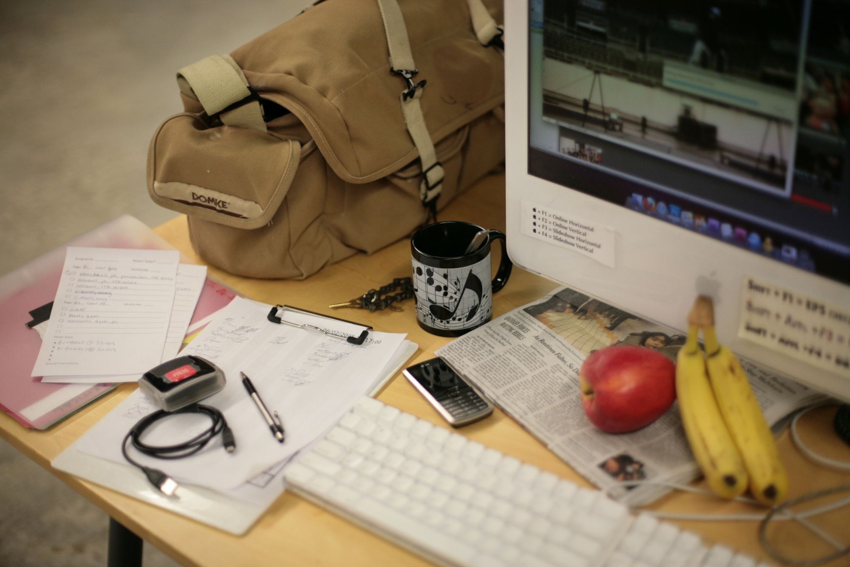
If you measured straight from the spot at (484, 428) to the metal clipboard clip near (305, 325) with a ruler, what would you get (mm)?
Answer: 218 mm
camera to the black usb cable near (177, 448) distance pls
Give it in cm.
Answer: I'd estimate 87.6 cm.
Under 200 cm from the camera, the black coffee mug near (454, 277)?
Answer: Yes.
